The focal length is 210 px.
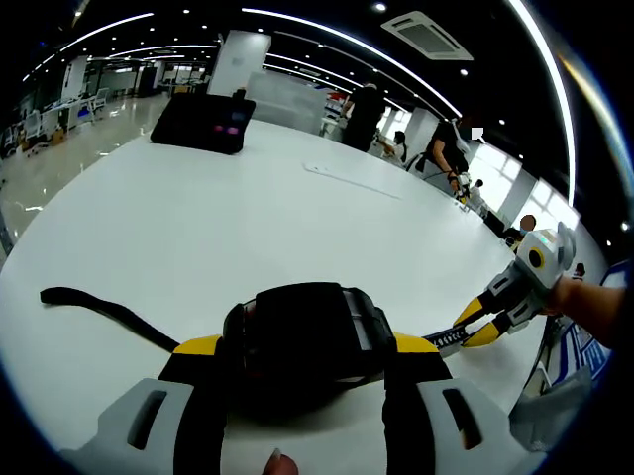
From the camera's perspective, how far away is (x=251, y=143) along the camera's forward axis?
502 mm

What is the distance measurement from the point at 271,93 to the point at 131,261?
1.091m

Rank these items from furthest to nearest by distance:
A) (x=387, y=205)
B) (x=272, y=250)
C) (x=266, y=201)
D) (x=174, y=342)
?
(x=387, y=205) → (x=266, y=201) → (x=272, y=250) → (x=174, y=342)

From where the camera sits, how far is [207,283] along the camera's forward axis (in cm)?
15.9

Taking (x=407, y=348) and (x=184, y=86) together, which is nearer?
(x=407, y=348)

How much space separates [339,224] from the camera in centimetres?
31.5

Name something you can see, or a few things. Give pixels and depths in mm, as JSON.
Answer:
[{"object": "case", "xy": [305, 337], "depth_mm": 66}]

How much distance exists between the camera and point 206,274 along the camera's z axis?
0.543 ft

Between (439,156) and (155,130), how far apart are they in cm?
154.2

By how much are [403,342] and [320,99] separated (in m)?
1.247

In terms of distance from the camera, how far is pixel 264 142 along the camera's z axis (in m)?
0.549

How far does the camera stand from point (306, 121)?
3.396 feet

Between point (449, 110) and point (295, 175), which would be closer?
point (295, 175)

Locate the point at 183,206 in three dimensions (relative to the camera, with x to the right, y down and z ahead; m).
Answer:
(-0.157, -0.042, 0.222)

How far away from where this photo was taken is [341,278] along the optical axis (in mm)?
222

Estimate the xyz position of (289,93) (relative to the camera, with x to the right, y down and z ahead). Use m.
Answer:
(-0.116, -0.790, 0.924)

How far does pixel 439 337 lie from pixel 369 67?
20.575 feet

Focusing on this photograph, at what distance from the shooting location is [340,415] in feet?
0.357
